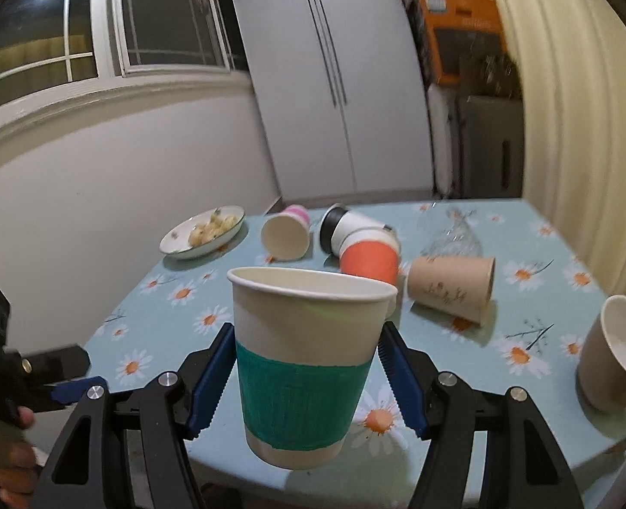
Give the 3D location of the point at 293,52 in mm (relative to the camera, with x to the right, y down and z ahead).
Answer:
(-106, -1200, 1233)

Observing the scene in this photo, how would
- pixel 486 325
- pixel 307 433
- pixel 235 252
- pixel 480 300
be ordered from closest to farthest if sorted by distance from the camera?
1. pixel 307 433
2. pixel 480 300
3. pixel 486 325
4. pixel 235 252

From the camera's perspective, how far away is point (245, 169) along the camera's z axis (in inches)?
55.13

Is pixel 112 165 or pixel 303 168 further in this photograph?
pixel 303 168

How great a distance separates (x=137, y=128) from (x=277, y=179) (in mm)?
1103

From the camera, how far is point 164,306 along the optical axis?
37.7 centimetres

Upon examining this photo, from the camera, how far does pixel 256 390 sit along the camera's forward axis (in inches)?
3.63

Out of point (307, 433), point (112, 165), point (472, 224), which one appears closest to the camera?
point (307, 433)

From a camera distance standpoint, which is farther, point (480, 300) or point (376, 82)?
point (376, 82)

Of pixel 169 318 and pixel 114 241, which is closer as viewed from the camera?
pixel 169 318

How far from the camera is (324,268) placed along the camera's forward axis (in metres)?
0.382

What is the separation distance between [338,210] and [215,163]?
0.983 metres

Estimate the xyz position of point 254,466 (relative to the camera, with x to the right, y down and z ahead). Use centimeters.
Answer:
(-4.7, 17.2, 16.0)

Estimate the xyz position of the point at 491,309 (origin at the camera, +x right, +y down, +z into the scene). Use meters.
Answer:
(0.204, 0.060, 0.247)

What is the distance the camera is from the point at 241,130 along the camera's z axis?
4.427 ft

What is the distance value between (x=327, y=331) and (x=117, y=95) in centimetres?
95.4

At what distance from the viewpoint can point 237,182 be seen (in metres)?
1.325

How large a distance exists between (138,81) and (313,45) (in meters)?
1.035

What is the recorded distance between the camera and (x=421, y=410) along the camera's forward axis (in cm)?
6.4

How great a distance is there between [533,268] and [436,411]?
346 mm

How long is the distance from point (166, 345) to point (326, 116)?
149.9 cm

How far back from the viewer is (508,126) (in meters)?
0.787

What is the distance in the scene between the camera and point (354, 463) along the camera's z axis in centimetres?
15.3
